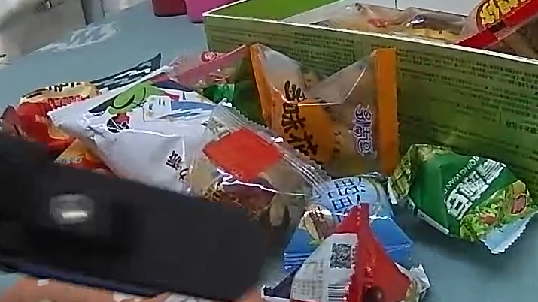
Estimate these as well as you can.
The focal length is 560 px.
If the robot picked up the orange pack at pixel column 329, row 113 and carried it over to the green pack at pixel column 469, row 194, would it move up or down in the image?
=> Down
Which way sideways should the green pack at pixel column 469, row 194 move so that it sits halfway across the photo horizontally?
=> Left
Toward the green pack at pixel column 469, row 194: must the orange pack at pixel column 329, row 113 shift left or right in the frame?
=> Right
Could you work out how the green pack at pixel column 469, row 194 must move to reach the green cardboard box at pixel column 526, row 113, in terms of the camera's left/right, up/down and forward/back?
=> 27 millimeters to the right, then 33 millimeters up, then 11 millimeters forward
